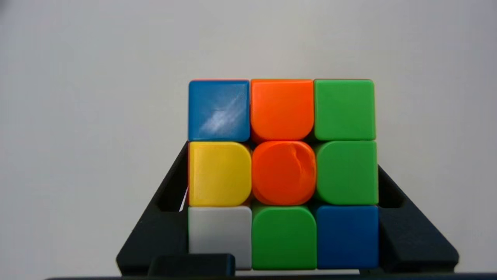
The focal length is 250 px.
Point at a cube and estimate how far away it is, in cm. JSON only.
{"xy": [219, 224], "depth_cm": 7.7}
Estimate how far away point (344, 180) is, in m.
0.079
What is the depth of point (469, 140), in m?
0.190
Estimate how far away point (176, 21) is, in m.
0.212
